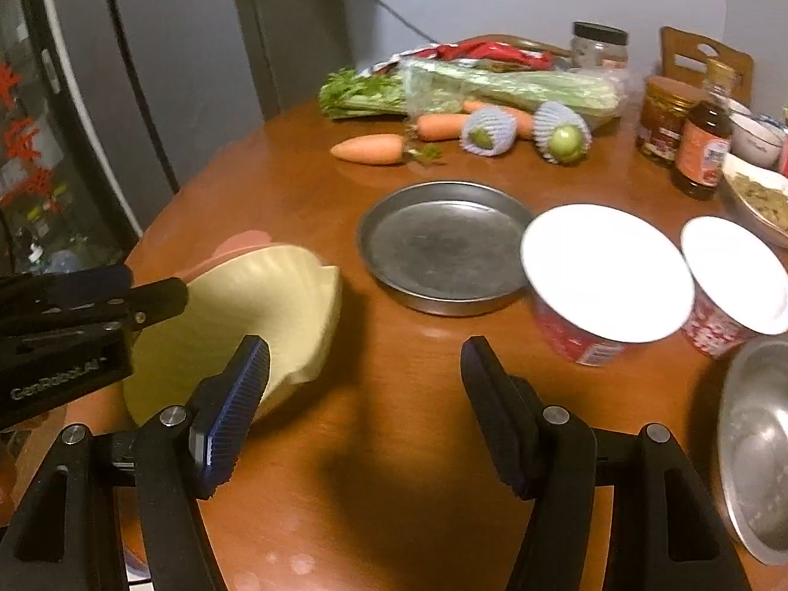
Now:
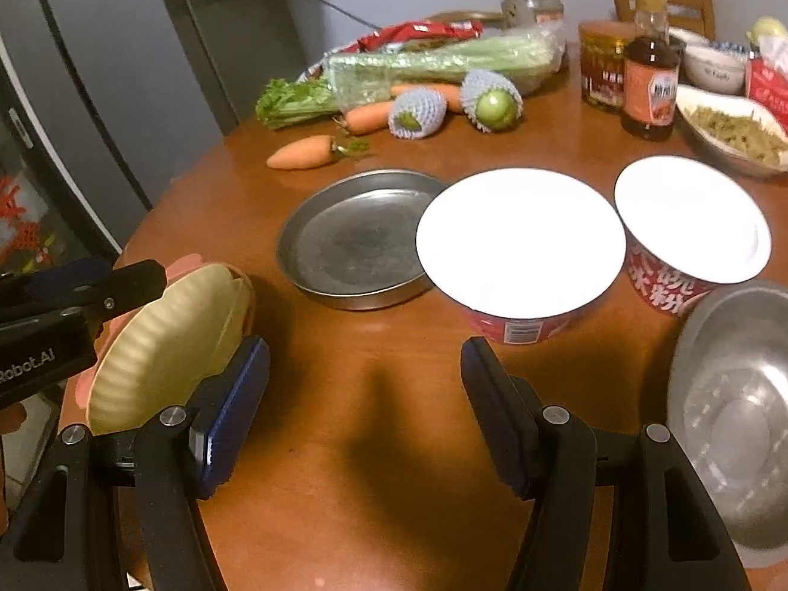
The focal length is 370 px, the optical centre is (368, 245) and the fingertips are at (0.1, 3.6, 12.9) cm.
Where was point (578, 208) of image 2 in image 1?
[652, 252]
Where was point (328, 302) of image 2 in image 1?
[406, 302]
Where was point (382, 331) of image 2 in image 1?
[456, 338]
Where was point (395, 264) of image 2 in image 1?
[475, 276]
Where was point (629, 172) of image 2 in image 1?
[690, 227]
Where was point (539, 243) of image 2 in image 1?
[621, 278]
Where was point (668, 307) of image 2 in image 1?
[708, 349]
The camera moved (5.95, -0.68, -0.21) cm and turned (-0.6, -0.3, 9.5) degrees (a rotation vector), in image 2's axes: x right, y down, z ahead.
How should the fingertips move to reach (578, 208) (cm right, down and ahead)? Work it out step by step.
Match in image 1: (652, 252)
Lens distortion: too large to triangulate
Depth ≈ 18.2 cm
Right of the camera ≈ 11.7 cm
Down from the camera ≈ -2.1 cm
Offset = (right, down, depth) - fingertips = (11.7, -2.1, 18.2) - (0.1, 3.6, 12.9) = (11.6, -5.7, 5.3) cm
Between the fingers? no
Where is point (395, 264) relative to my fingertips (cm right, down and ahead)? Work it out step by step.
Match in image 1: (475, 276)
Lens distortion: small
With the camera's turn undone = (475, 276) rotated by (0.6, 0.3, -9.5) degrees = (480, 254)
Parallax in x = 480 - 395 = 85 px
Pixels from centre = 480 - 368 = 112 px
Depth = (focal length · move right - pixels from centre · move ahead) / parallax = (370 · 5.95 - 112 · (-0.21)) / 85 = (2201.5 - (-23.52)) / 85 = 2225.02 / 85 = 26.2 cm
Right of the camera = (x - centre x) · depth / focal length = (395 - 368) · 26.2 / 370 = 1.9 cm
Down from the camera = (y - centre y) · depth / focal length = (264 - 245) · 26.2 / 370 = 1.3 cm
Offset = (right, down, depth) - fingertips = (1.9, 1.3, 26.2) - (0.1, 3.6, 12.9) = (1.8, -2.3, 13.3) cm
Between the fingers? no
